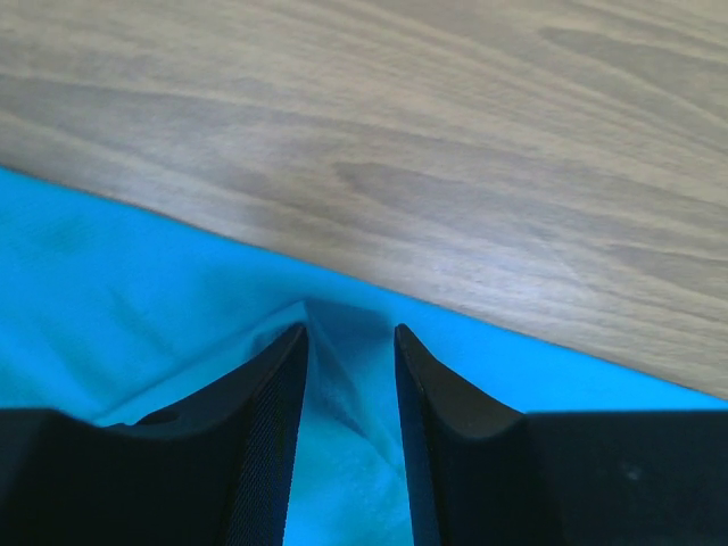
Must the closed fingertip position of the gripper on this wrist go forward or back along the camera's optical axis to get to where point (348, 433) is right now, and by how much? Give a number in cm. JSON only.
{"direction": "forward", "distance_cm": 2.0}

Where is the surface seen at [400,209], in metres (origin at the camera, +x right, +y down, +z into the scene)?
(0.012, -0.025, 0.162)

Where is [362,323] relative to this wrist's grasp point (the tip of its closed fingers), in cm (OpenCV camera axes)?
(0.5, -0.2, 1.5)

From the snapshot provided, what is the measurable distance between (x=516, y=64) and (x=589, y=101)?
0.108 feet

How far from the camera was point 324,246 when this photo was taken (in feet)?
0.524

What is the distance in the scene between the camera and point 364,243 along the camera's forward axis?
0.162 metres

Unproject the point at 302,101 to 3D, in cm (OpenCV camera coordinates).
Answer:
(-2.2, -6.1, 15.2)

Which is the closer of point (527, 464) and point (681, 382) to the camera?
point (527, 464)

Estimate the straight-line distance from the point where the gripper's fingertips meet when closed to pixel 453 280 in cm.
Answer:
4.8

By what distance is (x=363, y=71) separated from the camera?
0.506 feet

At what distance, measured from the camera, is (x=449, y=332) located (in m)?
0.170

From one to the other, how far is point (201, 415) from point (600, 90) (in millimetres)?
178

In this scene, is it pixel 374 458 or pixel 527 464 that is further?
pixel 374 458

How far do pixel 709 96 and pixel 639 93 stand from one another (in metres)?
0.032

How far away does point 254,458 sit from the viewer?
3.11 inches

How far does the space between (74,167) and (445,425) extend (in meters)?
0.143

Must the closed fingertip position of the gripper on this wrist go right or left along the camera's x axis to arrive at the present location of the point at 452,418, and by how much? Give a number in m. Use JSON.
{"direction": "right", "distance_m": 0.020}

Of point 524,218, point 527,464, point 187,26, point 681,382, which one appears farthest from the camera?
point 681,382

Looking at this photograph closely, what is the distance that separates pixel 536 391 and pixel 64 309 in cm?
17.7

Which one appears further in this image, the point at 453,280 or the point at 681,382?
the point at 681,382

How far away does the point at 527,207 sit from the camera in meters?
0.170

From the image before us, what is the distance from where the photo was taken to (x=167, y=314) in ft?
0.500

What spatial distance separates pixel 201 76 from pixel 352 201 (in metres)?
0.064

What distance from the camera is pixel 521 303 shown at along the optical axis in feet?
0.574

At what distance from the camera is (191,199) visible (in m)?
0.150

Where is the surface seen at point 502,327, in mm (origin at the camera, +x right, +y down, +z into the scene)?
(53, 19, 175)

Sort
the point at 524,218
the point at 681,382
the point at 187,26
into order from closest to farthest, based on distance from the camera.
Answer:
1. the point at 187,26
2. the point at 524,218
3. the point at 681,382
